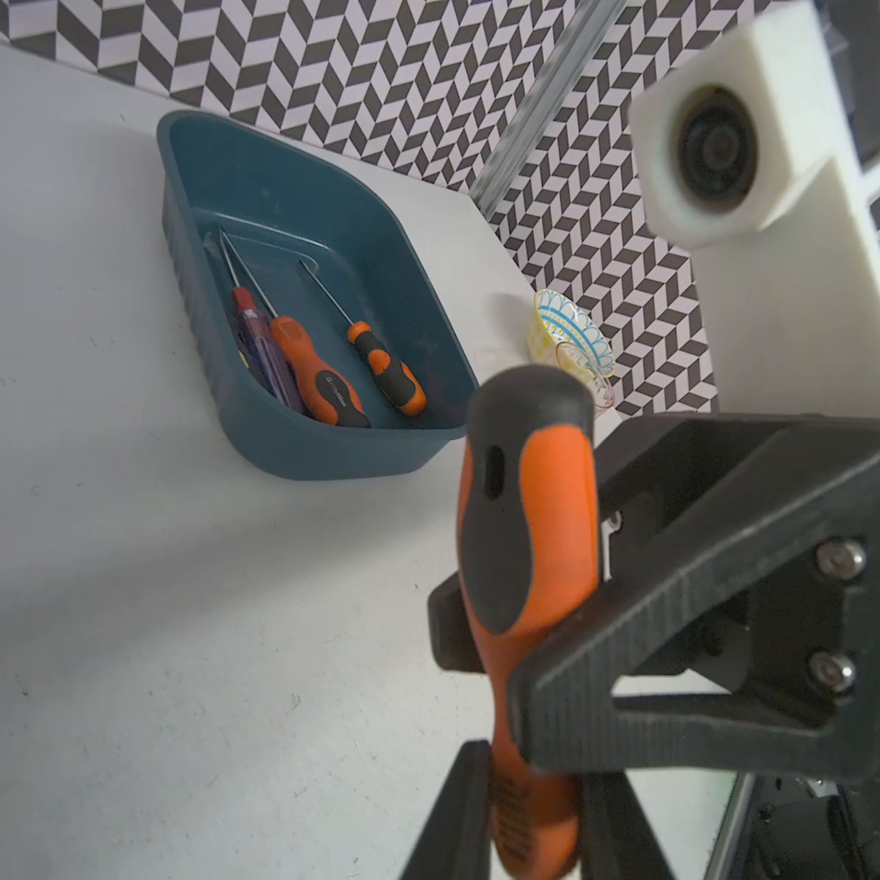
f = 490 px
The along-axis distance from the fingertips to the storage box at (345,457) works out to 20cm.
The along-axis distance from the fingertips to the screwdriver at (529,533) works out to 1cm.
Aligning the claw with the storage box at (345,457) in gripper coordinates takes 9cm to the left and 4cm down.
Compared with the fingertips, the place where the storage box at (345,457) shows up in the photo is higher.
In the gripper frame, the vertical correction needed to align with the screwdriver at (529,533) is 4cm up.
